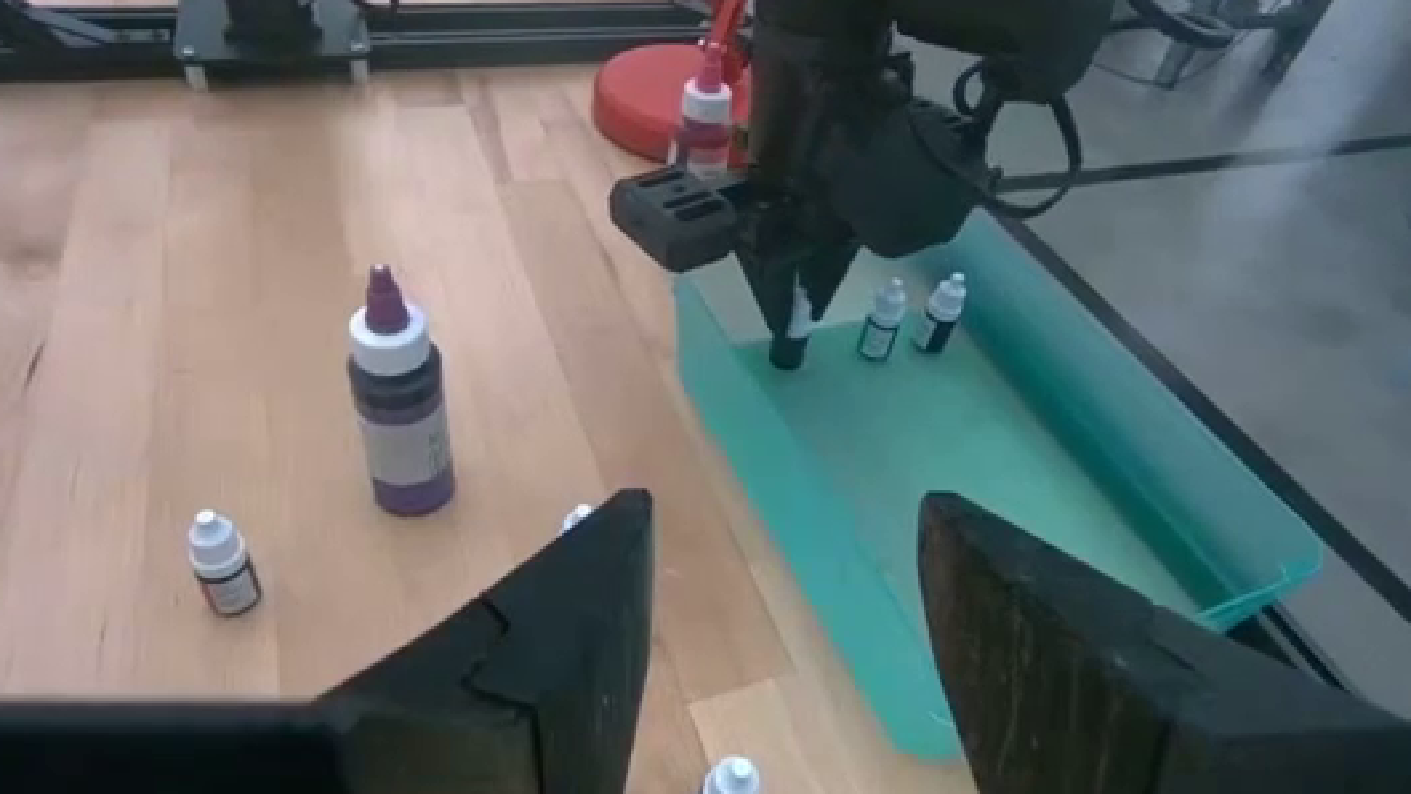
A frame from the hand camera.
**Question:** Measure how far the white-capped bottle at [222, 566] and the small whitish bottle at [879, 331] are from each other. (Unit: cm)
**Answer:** approx. 32.6 centimetres

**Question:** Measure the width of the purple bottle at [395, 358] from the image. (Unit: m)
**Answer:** approx. 0.032 metres

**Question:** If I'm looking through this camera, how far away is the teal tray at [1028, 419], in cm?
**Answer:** approx. 46.4 centimetres

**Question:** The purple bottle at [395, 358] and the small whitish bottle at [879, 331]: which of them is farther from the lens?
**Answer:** the small whitish bottle

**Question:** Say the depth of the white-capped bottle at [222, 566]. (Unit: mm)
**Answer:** approx. 311 millimetres

